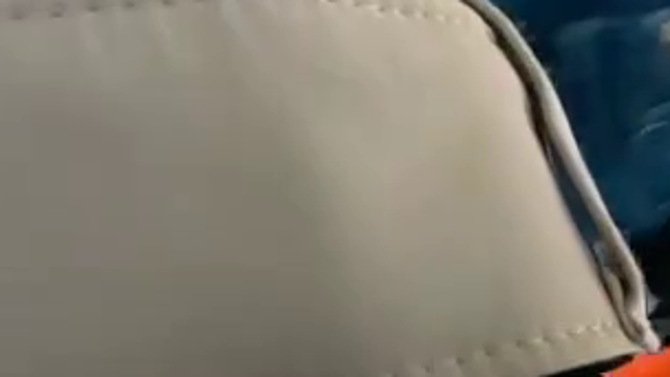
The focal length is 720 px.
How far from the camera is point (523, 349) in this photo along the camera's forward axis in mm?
81

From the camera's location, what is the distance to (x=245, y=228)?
0.08 m

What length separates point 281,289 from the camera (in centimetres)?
7.5

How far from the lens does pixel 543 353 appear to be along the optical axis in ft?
0.26
